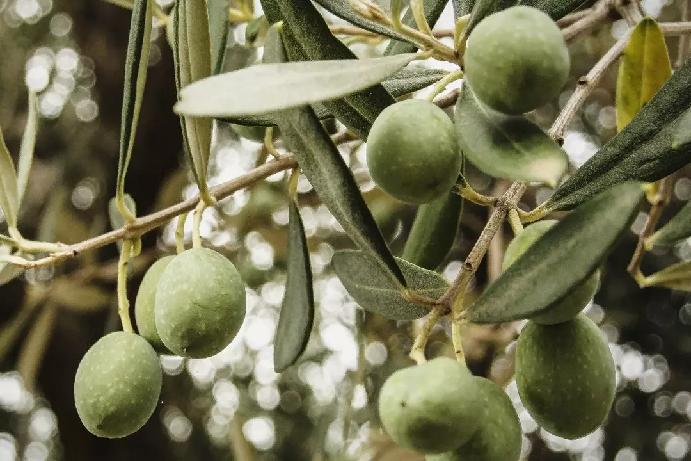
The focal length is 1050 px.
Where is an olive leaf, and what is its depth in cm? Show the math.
Position in the image: (331, 173)
Opposite edges: (267, 38), (402, 283)
Apparent size = √((402 - 267)² + (283 - 38)²) = 280 px
Physical size ≈ 5.4 cm
Depth = focal length × physical size / apparent size = 1050 × 5.4 / 280 = 20.2 cm
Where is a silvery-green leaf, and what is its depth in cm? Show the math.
Position in the image: (284, 85)
Opposite edges: (176, 105), (412, 59)
Apparent size = √((412 - 176)² + (105 - 59)²) = 240 px
Physical size ≈ 4.2 cm
Depth = focal length × physical size / apparent size = 1050 × 4.2 / 240 = 18.4 cm
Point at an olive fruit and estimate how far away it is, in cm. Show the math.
Position in the image: (565, 376)
Opposite edges: (553, 326), (579, 437)
Apparent size = √((579 - 553)² + (437 - 326)²) = 114 px
Physical size ≈ 2.2 cm
Depth = focal length × physical size / apparent size = 1050 × 2.2 / 114 = 20.3 cm
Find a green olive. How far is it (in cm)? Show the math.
Position in the image: (517, 60)
Opposite edges: (495, 109), (539, 10)
Apparent size = √((539 - 495)² + (109 - 10)²) = 108 px
Physical size ≈ 1.9 cm
Depth = focal length × physical size / apparent size = 1050 × 1.9 / 108 = 18.5 cm
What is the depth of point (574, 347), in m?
0.20
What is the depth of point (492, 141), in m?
0.20
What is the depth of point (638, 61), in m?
0.27
